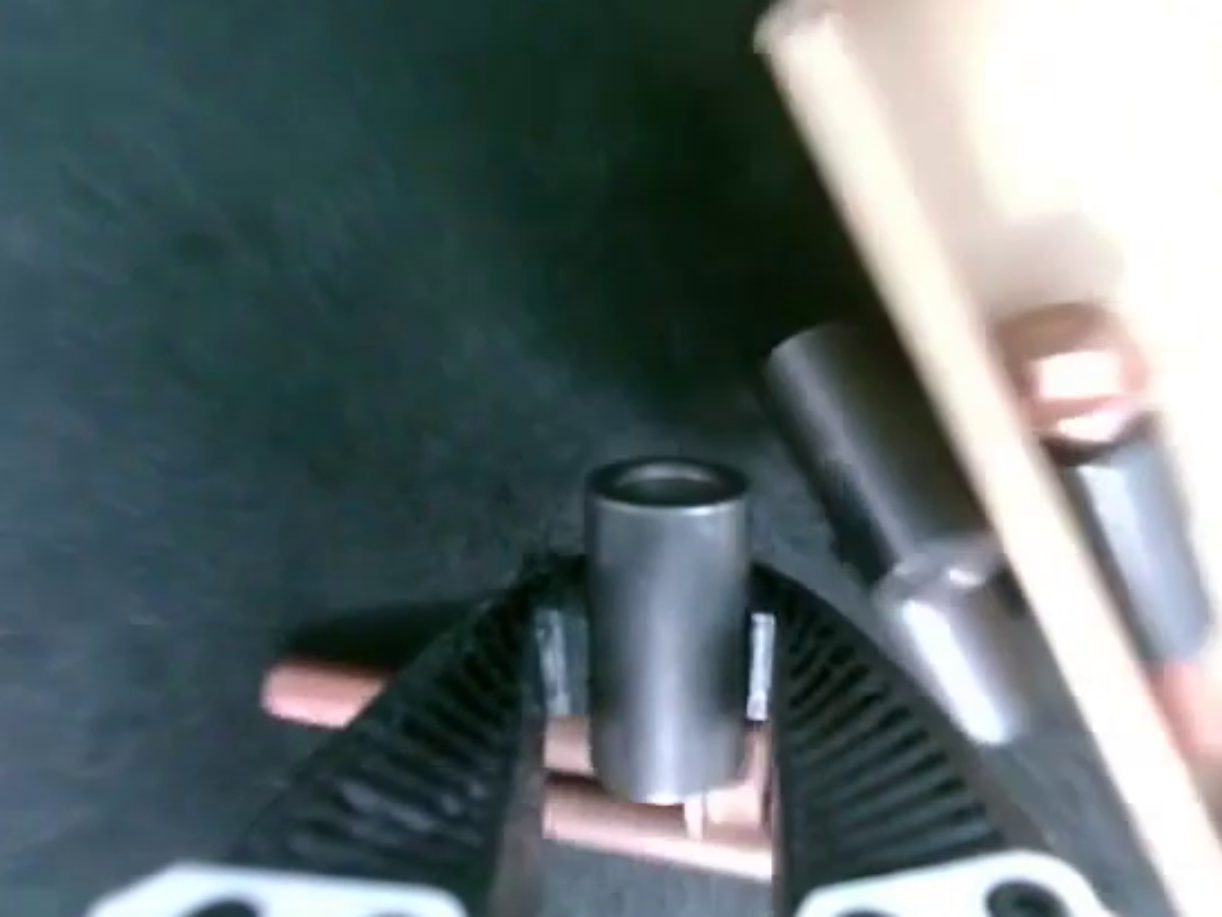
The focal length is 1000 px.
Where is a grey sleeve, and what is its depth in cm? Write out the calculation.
Location: (667, 679)
Opposite edges: (667, 458), (667, 804)
Size in the image = 804 - 458 = 346 px
Physical size ~ 4.2 cm
Depth = focal length * physical size / size in the image = 1000 * 4.2 / 346 = 12.1 cm
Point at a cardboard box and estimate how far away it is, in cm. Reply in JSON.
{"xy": [926, 338], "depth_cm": 11.1}
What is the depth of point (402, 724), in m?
0.10
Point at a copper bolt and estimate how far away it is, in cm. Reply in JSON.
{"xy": [322, 692], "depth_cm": 15.6}
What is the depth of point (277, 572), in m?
0.16
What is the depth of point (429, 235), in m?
0.14
